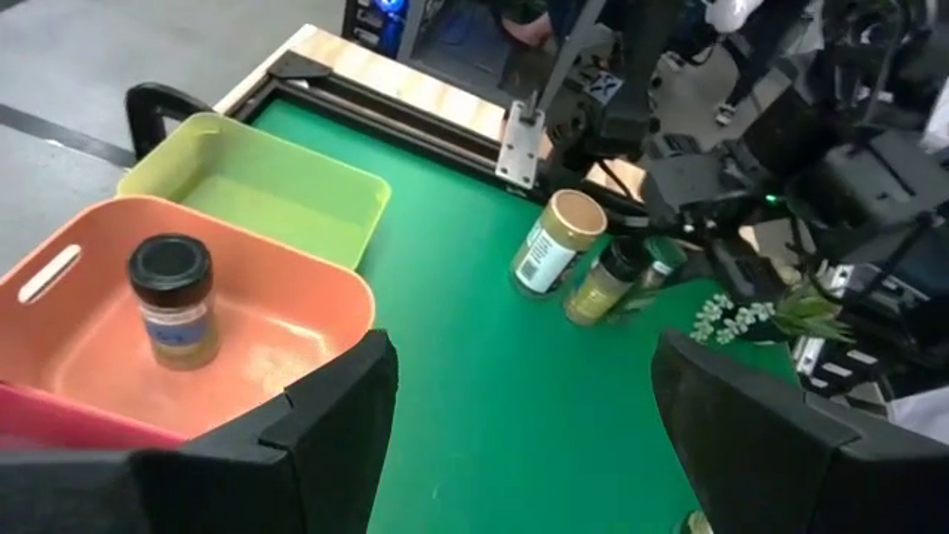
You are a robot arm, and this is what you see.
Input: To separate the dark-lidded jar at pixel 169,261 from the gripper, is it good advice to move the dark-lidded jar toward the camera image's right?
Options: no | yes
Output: no
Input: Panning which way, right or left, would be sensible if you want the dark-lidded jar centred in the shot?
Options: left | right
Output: left
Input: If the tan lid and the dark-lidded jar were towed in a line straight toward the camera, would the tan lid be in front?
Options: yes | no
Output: no
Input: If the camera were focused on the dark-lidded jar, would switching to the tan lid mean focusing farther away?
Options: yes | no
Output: yes
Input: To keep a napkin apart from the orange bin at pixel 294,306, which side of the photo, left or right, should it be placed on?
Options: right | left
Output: right
